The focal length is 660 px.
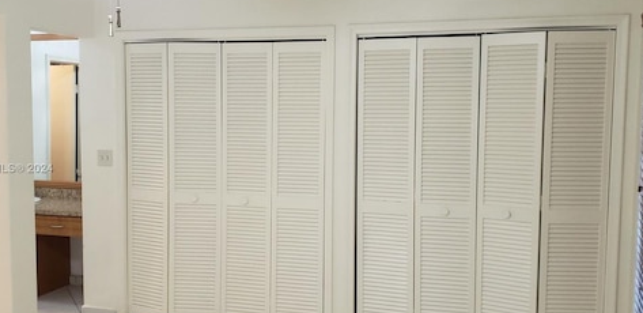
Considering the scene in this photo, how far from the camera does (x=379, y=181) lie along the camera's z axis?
3902 millimetres

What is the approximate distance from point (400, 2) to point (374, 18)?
17cm

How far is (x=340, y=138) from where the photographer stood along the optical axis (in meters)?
3.95

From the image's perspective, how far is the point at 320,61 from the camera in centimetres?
397

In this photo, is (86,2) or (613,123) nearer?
(613,123)

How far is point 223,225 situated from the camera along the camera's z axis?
4185 mm

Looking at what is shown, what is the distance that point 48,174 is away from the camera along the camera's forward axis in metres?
5.47

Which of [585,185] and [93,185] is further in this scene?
[93,185]

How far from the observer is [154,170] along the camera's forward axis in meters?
4.26

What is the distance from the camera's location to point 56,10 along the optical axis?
13.2 feet

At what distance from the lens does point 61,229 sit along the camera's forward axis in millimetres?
4770

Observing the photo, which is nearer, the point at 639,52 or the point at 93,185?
the point at 639,52

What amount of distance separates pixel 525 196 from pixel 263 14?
73.4 inches

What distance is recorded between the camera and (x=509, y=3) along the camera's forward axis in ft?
11.9

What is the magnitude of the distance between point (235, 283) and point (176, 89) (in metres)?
1.29

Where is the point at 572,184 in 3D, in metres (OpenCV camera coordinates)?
(1.36, 0.15, 3.59)

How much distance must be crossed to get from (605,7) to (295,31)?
5.60 feet

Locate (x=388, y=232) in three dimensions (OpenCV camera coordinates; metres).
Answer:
(0.39, 0.45, 3.91)

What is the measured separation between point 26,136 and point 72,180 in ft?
6.22

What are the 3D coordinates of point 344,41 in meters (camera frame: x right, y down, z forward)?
(0.14, -0.67, 3.90)

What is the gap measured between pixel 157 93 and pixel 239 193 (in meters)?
0.84
